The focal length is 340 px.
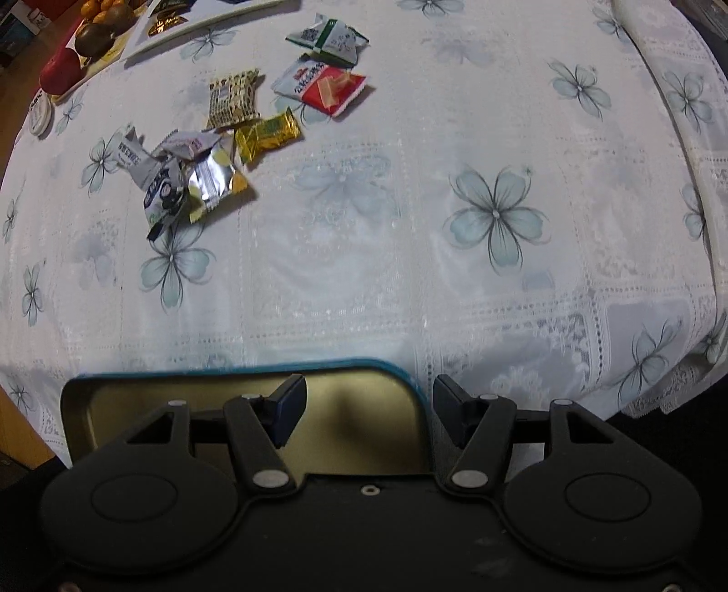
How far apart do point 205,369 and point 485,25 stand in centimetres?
40.9

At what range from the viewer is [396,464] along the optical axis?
207 millimetres

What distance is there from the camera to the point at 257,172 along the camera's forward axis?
0.241 meters

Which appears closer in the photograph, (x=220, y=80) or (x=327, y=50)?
(x=327, y=50)

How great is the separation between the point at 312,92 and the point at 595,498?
0.976ft

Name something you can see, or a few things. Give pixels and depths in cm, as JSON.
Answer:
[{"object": "gold metal tray", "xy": [354, 364], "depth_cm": 21.0}]

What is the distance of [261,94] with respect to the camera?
252 millimetres

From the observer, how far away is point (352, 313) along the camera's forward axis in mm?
225

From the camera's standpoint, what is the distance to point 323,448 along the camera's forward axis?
21.1cm

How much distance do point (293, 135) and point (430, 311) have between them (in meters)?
0.170

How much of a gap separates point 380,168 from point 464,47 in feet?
0.538

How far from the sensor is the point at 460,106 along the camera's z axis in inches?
9.34

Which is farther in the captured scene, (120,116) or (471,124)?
(120,116)

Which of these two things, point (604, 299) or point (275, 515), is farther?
point (604, 299)

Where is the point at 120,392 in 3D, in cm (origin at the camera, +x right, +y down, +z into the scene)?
(-21.6, 7.9, 22.2)

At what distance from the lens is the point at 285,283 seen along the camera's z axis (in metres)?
0.230

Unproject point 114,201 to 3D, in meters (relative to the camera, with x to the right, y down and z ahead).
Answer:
(-0.254, -0.097, 0.250)

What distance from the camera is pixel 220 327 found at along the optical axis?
0.751 ft
